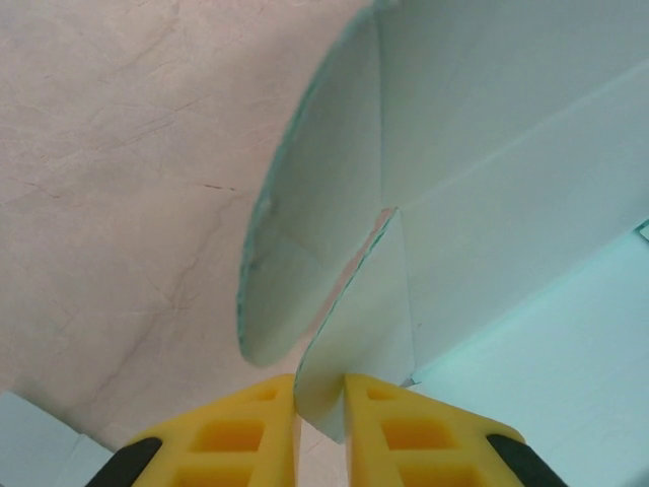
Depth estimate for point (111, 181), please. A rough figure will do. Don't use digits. twenty-three centimetres
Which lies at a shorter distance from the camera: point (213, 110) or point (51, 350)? point (51, 350)
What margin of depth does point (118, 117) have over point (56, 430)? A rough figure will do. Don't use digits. five centimetres
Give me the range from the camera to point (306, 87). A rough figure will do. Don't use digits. twenty-four centimetres
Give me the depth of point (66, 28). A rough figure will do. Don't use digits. twenty-six centimetres
